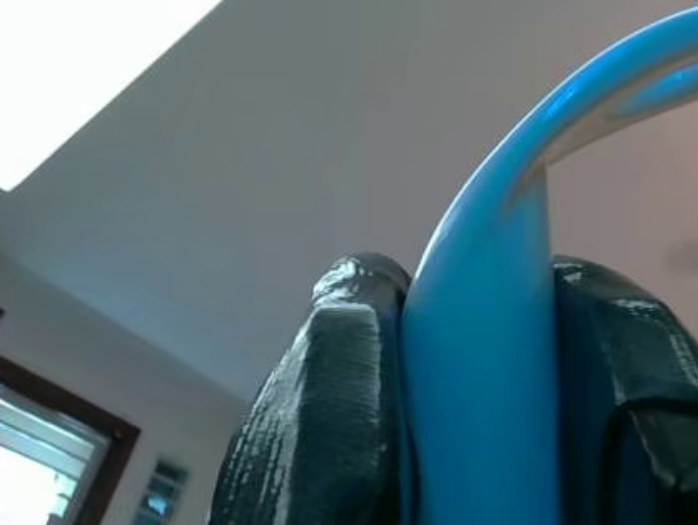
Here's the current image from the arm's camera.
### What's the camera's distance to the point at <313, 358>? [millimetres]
66 mm

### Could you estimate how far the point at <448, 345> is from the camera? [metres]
0.076 m

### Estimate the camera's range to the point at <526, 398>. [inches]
2.9 in

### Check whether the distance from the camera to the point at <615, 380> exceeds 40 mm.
yes

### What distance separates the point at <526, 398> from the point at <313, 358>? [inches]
1.0 in

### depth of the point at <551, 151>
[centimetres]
8.2 cm

